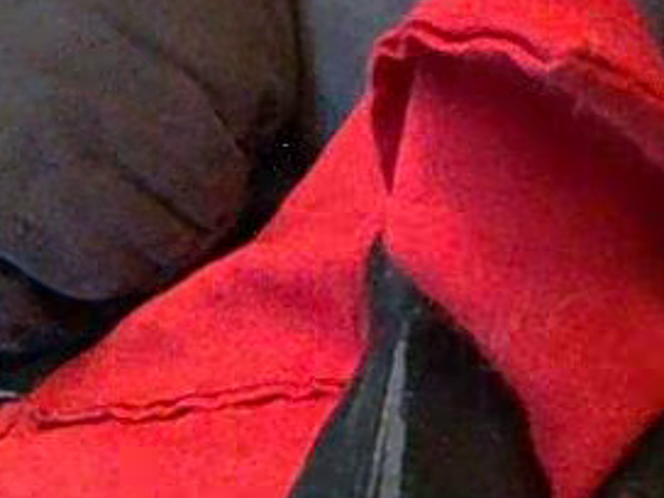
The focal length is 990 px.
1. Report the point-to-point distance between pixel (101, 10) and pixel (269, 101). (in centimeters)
~4.4 centimetres.
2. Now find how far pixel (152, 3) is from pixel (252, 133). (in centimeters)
~3.9 centimetres.
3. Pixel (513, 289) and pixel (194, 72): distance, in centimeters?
~18.5 centimetres.
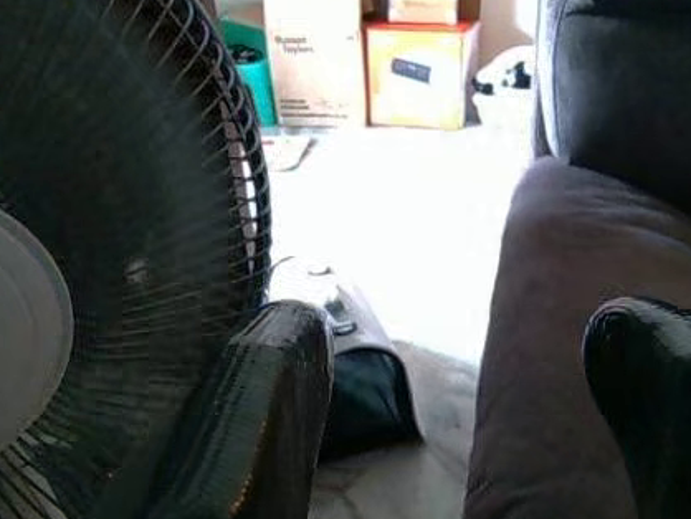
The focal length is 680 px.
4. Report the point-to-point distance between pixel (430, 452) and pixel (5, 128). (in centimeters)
~93.7 centimetres.
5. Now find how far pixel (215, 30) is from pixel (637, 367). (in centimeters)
~27.6 centimetres.
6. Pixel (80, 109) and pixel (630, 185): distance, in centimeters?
~63.8 centimetres.
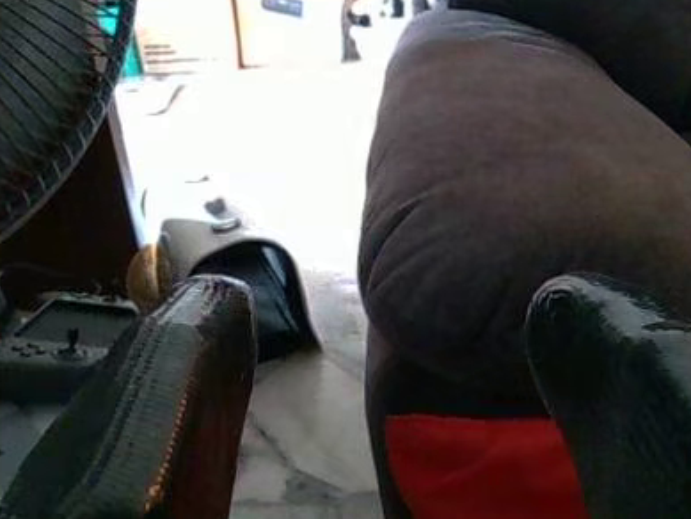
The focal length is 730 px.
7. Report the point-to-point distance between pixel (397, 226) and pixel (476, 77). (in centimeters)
~20.8 centimetres.
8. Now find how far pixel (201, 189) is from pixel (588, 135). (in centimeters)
~83.2 centimetres.
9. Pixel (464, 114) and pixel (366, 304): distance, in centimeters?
~15.8 centimetres.
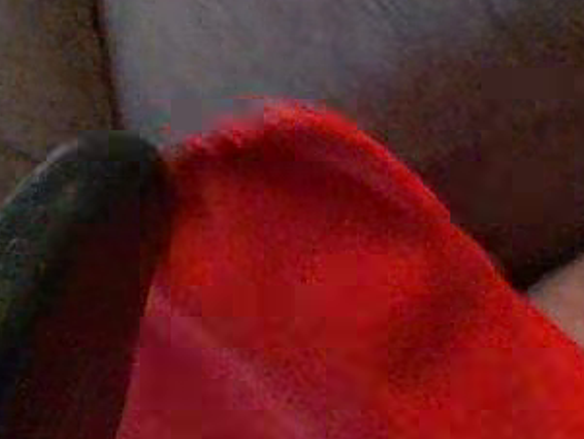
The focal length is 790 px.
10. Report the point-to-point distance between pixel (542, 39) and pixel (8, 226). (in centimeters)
~13.1 centimetres.
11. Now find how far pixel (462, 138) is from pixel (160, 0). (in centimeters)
~12.9 centimetres.
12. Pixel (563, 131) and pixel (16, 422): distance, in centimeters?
~15.1 centimetres.
